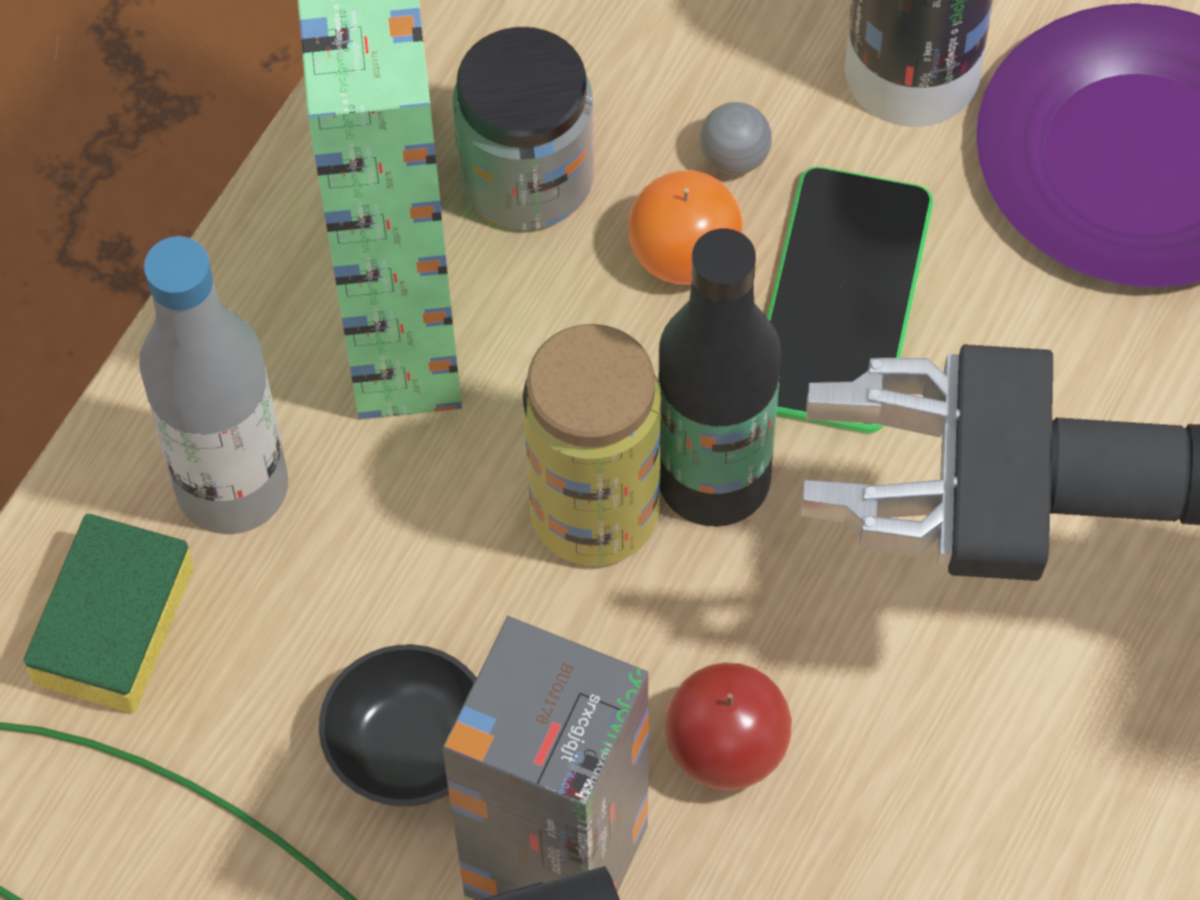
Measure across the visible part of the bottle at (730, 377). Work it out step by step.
Physical span: about 5.9 cm
Edge pixels: (658, 377), (778, 377)
Span in the image = 778 - 658 = 120 px
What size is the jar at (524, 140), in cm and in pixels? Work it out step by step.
Physical span: about 11.3 cm
Edge pixels: (517, 27), (531, 228)
Span in the image = sqrt((531 - 517)^2 + (228 - 27)^2) = 201 px
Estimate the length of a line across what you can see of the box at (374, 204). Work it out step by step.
Physical span: about 5.5 cm
Edge pixels: (324, 210), (439, 198)
Span in the image = sqrt((439 - 324)^2 + (210 - 198)^2) = 116 px
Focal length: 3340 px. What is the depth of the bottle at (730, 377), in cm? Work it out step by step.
Depth = focal length * physical span / span in the image = 3340 * 5.9 / 120 = 164.2 cm
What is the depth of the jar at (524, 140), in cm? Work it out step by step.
Depth = focal length * physical span / span in the image = 3340 * 11.3 / 201 = 187.8 cm
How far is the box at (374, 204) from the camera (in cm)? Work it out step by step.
Depth = focal length * physical span / span in the image = 3340 * 5.5 / 116 = 158.4 cm
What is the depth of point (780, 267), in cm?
180.4
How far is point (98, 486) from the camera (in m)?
1.757
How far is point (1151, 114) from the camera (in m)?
1.848
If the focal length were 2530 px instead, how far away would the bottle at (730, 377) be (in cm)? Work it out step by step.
Depth = focal length * physical span / span in the image = 2530 * 5.9 / 120 = 124.4 cm
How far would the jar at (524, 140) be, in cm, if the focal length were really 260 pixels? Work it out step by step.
Depth = focal length * physical span / span in the image = 260 * 11.3 / 201 = 14.6 cm
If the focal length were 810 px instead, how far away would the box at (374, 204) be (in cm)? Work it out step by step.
Depth = focal length * physical span / span in the image = 810 * 5.5 / 116 = 38.4 cm
